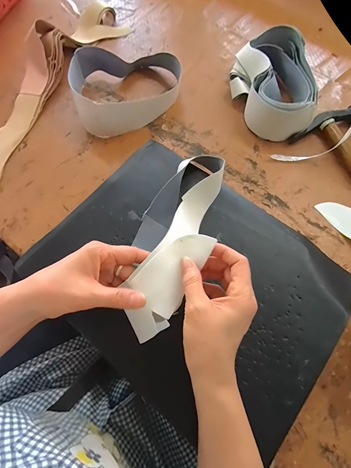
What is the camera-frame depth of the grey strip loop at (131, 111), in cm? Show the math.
Edge pixels: (67, 75), (181, 75)
Real span across the view ≈ 22.4 cm
Span in pixels = 181 - 67 = 114 px
Focal length ≈ 250 px
Depth = focal length · real span / span in pixels = 250 · 22.4 / 114 = 49.1 cm
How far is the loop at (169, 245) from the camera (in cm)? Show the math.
Edge pixels: (222, 158), (130, 322)
Real span across the view ≈ 25.3 cm
Span in pixels = √((222 - 130)² + (322 - 158)²) = 188 px
Depth = focal length · real span / span in pixels = 250 · 25.3 / 188 = 33.6 cm
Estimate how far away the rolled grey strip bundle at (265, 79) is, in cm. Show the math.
Edge pixels: (277, 25), (277, 142)
Real span across the view ≈ 23.0 cm
Span in pixels = 142 - 25 = 117 px
Depth = focal length · real span / span in pixels = 250 · 23.0 / 117 = 49.1 cm
